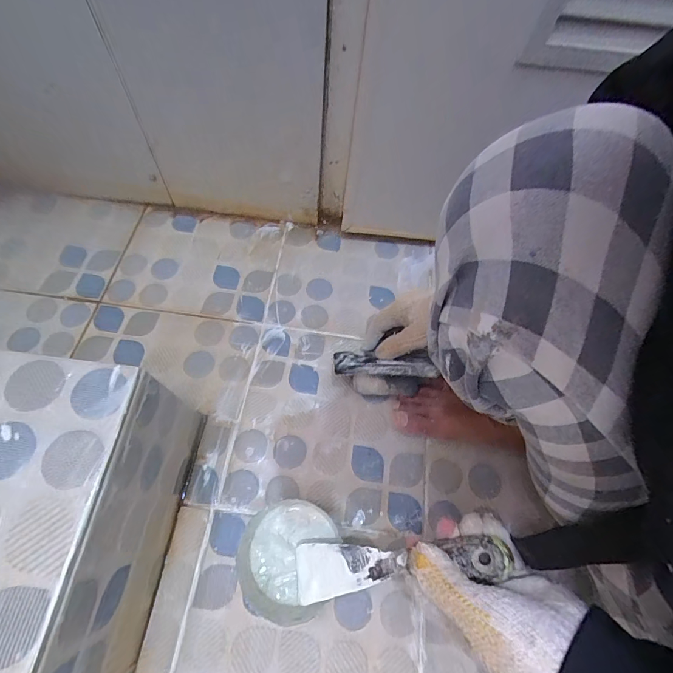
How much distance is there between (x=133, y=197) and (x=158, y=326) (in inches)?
10.50

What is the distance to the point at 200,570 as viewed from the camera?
0.404 m

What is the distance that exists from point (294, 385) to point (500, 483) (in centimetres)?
29.9

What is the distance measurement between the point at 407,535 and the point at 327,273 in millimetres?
383

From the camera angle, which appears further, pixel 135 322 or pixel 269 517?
pixel 135 322

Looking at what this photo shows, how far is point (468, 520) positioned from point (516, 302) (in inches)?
8.14

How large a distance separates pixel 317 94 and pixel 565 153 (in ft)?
1.580

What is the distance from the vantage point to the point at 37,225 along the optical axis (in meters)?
0.593

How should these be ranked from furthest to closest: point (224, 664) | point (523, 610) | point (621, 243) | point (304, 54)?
point (304, 54)
point (224, 664)
point (523, 610)
point (621, 243)

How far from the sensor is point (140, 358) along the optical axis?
0.518 meters

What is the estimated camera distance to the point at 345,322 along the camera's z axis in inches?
21.72

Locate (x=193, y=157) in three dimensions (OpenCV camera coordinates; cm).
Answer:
(-21.3, -26.6, 54.4)

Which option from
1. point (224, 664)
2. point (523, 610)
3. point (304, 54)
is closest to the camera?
point (523, 610)

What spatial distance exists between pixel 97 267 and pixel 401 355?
0.495 meters

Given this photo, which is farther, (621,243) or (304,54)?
(304,54)

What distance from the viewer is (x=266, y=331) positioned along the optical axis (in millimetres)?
540

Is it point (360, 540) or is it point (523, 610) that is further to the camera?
point (360, 540)

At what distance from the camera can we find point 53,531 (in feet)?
0.807

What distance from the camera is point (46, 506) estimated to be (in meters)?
0.251

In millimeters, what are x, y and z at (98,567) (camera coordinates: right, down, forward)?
(-180, 174, 275)

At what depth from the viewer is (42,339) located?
518mm

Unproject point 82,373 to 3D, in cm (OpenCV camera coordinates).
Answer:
(-20.2, 2.9, 29.0)

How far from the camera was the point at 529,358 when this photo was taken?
0.184 meters
